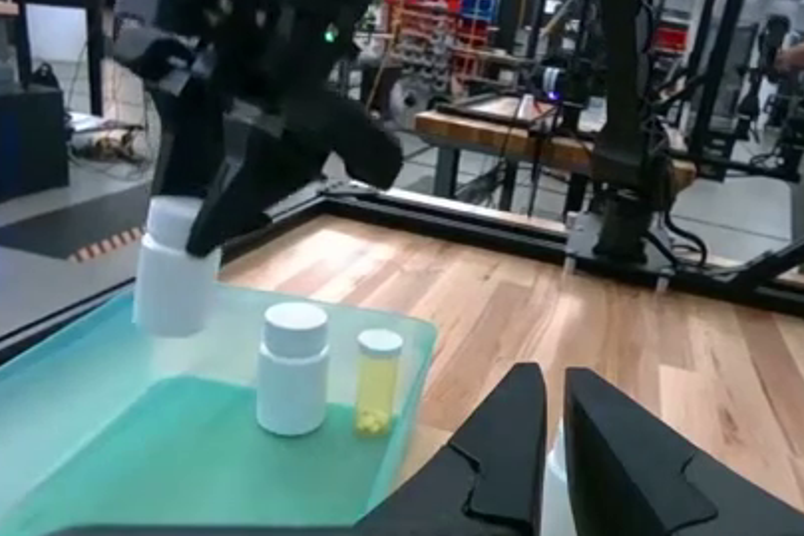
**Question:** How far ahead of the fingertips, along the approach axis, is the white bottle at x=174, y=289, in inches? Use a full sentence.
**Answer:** Ignoring sideways offset, the white bottle at x=174, y=289 is ahead of the fingertips along the gripper's axis by 9.3 inches.

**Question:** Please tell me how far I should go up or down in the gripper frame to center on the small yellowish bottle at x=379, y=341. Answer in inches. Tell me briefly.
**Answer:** It's 4.1 inches down in the gripper's frame.

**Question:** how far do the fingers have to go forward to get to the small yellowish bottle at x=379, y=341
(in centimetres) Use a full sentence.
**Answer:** The axial distance from the jaws to the small yellowish bottle at x=379, y=341 is 25.1 centimetres.

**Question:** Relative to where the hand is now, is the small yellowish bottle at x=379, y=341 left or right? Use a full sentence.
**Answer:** To grasp the small yellowish bottle at x=379, y=341, the jaws have to slide left.

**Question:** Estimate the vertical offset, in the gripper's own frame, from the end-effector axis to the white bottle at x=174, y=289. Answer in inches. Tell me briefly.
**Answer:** Move the gripper 2.6 inches down.

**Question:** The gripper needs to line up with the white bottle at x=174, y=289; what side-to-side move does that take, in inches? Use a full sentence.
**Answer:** I need to move sideways to line up with the white bottle at x=174, y=289, and the move is 7.5 inches left.

